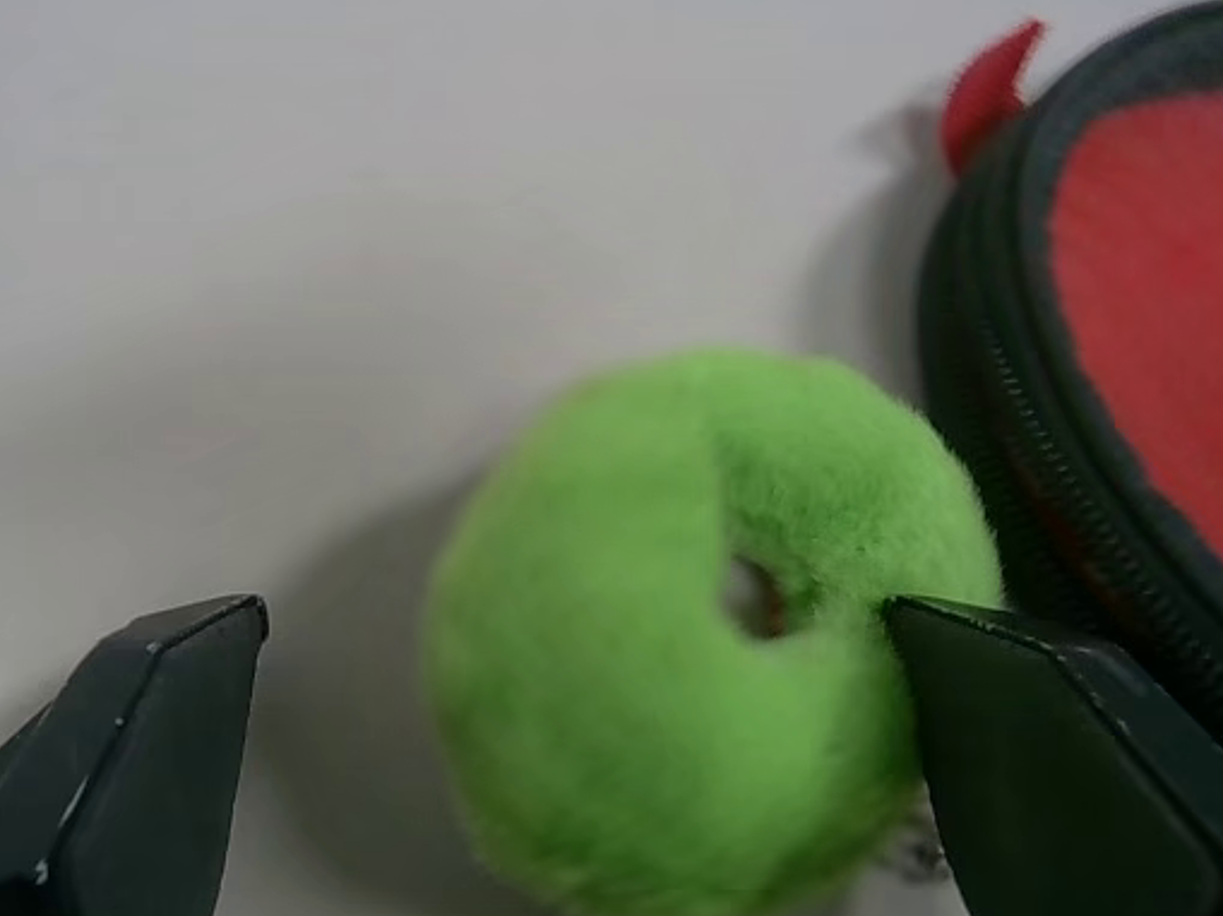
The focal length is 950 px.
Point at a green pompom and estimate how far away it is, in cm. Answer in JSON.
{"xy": [673, 772], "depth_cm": 8.2}
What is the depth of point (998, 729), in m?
0.081
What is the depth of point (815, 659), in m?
0.093
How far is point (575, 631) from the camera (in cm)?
8.6
